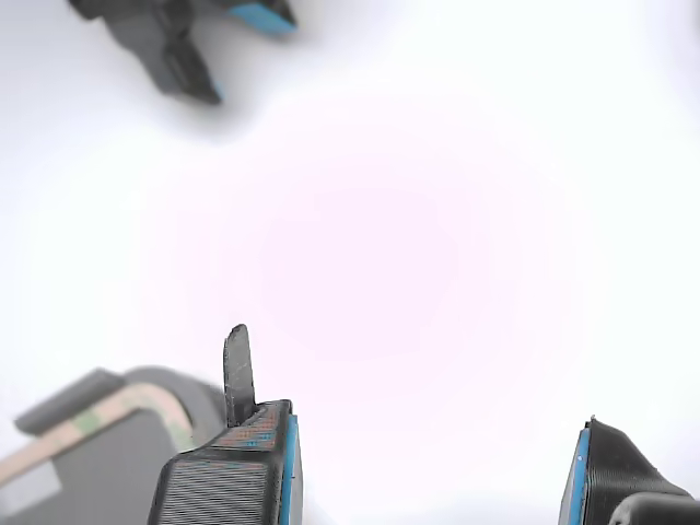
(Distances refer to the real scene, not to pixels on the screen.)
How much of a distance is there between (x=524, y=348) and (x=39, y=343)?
0.849 ft

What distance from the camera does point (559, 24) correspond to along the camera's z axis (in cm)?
38.1

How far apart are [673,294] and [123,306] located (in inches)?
11.06

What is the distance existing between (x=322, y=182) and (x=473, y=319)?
0.338 feet

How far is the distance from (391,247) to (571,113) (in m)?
0.118

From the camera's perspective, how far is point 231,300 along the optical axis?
0.373m

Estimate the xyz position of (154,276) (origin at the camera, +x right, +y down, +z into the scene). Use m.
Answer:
(-0.109, -0.002, 0.383)

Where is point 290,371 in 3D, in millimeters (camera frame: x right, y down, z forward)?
(-35, 44, 360)

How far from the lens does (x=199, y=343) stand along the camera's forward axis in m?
0.370

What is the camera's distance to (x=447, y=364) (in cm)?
34.9

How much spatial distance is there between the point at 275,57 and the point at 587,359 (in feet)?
0.761

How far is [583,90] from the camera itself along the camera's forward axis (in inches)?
14.57

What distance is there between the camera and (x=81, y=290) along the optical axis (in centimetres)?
38.8

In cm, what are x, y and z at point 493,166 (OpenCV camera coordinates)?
(6.5, -5.6, 36.8)

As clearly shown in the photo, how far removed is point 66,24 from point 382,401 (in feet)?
1.055

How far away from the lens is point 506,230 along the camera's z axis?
360 millimetres

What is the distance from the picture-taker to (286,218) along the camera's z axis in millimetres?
379

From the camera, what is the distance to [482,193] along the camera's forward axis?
1.200 feet
